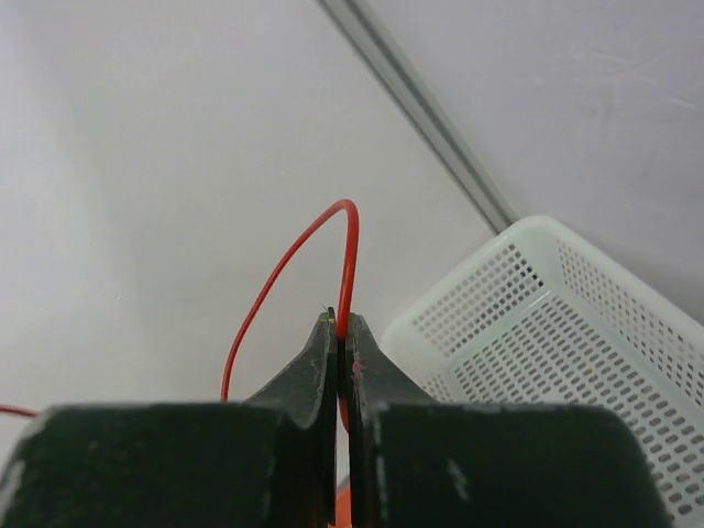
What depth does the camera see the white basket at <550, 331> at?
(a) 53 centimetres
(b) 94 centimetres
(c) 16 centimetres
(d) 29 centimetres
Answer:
a
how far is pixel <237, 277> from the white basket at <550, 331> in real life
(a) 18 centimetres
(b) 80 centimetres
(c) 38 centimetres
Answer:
c
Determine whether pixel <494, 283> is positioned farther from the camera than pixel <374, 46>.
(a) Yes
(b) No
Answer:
a
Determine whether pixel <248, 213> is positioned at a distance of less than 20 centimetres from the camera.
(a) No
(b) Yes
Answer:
a
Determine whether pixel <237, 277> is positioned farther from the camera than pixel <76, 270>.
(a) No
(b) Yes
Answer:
b
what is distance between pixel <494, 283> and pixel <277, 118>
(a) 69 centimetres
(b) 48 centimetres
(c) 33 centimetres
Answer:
c
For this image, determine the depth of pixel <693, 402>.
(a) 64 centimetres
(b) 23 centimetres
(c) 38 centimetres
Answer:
c
